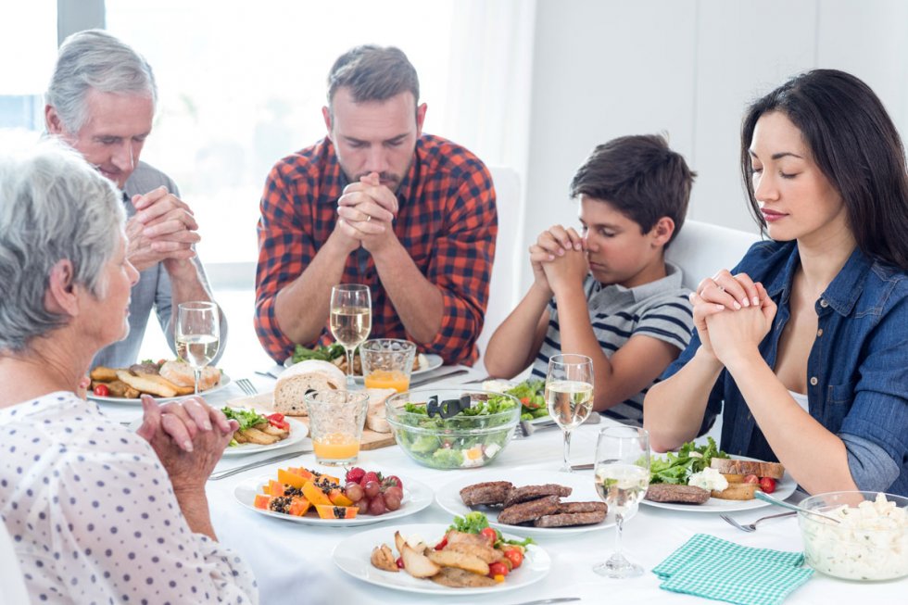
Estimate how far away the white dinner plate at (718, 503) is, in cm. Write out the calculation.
Edges: (642, 500), (795, 492)
True span across the view ≈ 23.7 cm
Span in pixels = sqrt((795 - 642)^2 + (500 - 492)^2) = 153 px
Focal length ≈ 1050 px
Depth = focal length * true span / span in pixels = 1050 * 23.7 / 153 = 162.6 cm
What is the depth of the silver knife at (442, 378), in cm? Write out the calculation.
Edges: (409, 385), (467, 370)
True span across the view ≈ 13.8 cm
Span in pixels = sqrt((467 - 409)^2 + (385 - 370)^2) = 60 px
Depth = focal length * true span / span in pixels = 1050 * 13.8 / 60 = 241.5 cm
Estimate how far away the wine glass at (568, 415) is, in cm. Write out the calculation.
Edges: (568, 353), (568, 471)
True span across the view ≈ 20.1 cm
Span in pixels = 471 - 353 = 118 px
Depth = focal length * true span / span in pixels = 1050 * 20.1 / 118 = 178.9 cm
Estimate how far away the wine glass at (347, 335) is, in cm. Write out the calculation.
Edges: (349, 284), (349, 386)
True span across the view ≈ 22.1 cm
Span in pixels = 386 - 284 = 102 px
Depth = focal length * true span / span in pixels = 1050 * 22.1 / 102 = 227.5 cm
